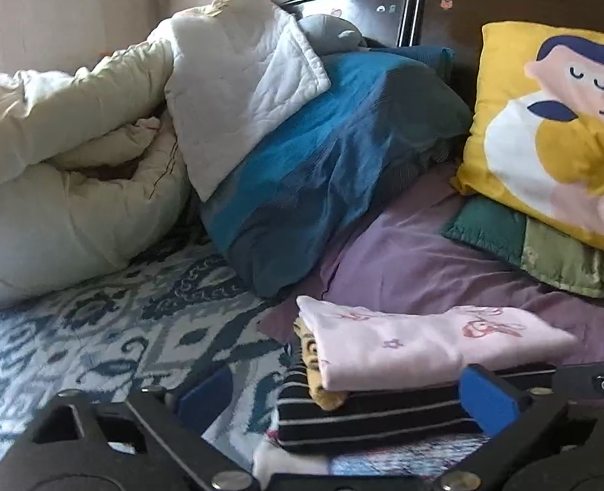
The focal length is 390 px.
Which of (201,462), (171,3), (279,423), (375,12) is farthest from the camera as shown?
(171,3)

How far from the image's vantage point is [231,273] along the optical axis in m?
0.598

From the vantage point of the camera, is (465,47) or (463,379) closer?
(463,379)

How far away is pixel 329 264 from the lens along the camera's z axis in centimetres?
51.3

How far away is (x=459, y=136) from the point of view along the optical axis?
1.784ft

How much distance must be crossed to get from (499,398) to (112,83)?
2.033 ft

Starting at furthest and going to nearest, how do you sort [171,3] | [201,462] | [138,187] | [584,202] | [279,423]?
1. [171,3]
2. [138,187]
3. [584,202]
4. [279,423]
5. [201,462]

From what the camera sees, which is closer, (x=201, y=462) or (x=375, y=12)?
(x=201, y=462)

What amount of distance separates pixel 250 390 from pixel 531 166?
42.7 centimetres

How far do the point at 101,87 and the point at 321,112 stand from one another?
0.339 metres

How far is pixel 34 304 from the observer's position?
1.856ft

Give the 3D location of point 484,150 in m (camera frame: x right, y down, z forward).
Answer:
(0.239, -0.132, 0.467)

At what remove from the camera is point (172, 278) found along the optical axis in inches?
23.65

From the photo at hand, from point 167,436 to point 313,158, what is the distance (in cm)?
49.6

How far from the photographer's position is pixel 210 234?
635 millimetres

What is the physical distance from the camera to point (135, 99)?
0.556 metres

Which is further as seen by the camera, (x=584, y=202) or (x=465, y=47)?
(x=465, y=47)

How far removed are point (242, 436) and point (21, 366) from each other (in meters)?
0.362

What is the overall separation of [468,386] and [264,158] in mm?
506

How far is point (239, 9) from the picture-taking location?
2.018 ft

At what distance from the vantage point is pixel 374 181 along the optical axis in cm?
47.9

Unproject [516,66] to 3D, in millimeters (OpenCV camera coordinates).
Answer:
(297, -267, 453)

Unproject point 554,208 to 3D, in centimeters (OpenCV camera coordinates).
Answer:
(30.9, -5.2, 40.7)
